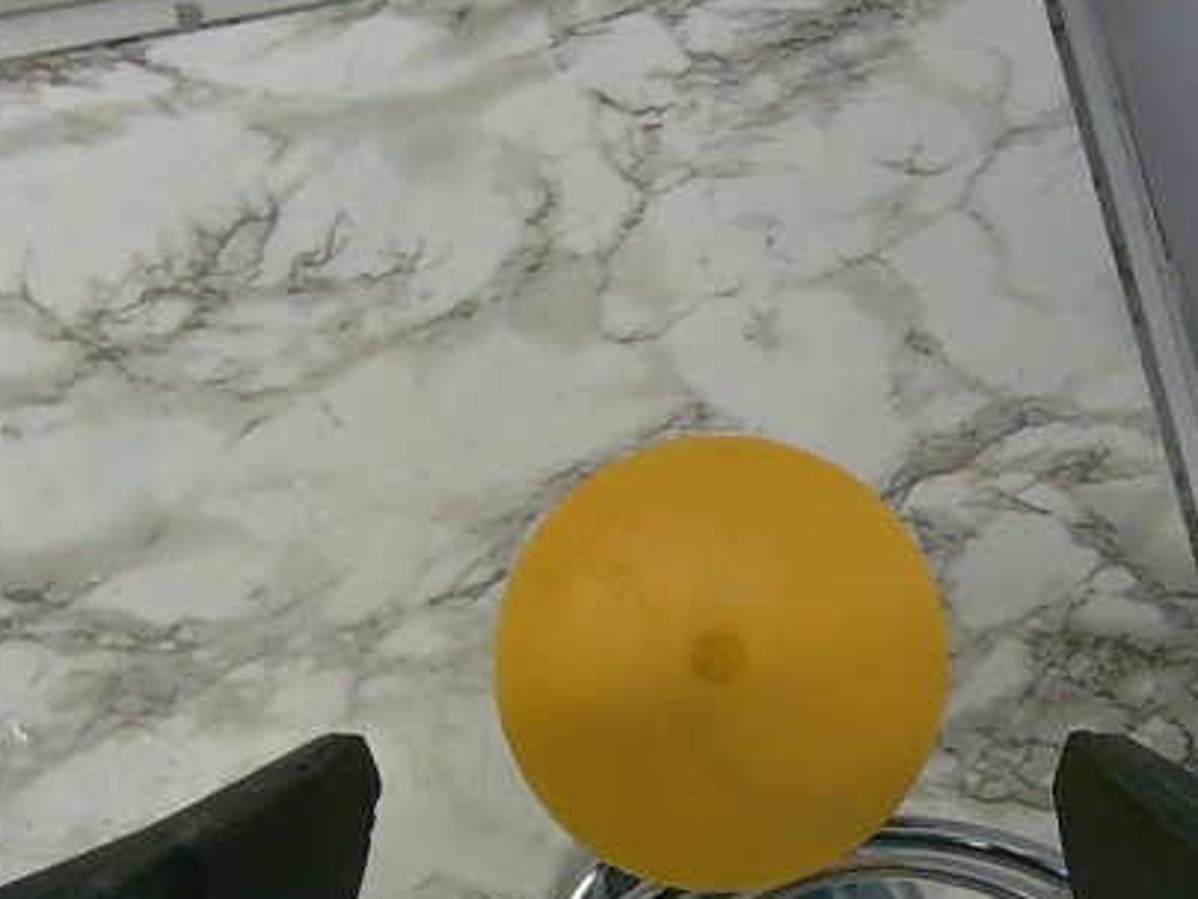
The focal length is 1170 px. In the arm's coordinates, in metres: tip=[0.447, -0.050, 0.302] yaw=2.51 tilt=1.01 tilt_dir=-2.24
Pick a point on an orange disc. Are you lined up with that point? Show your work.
Orange disc: pixel (725, 672)
Where the gripper would land if lowered vertically: (706, 756)
Gap right in the image ≈ 0.002 m
Gap up in the image ≈ 0.014 m
Image right, in the arm's axes = (cos(yaw), sin(yaw)) = (cos(2.51), sin(2.51)) = (-0.807, 0.590)
Image up, in the arm's axes = (-sin(yaw), cos(yaw)) = (-0.590, -0.807)
Move = gap right × image right + gap up × image up = 0.002 × (-0.807, 0.590) + 0.014 × (-0.590, -0.807) = (-0.010, -0.010) m
Goal = tip + move = (0.447, -0.050) + (-0.010, -0.010) = (0.437, -0.060) m
Distance to move = √((-0.010)² + (-0.010)²) = 0.014 m
Lined up (within 0.02 m)? 0.014 < 0.02, so yes
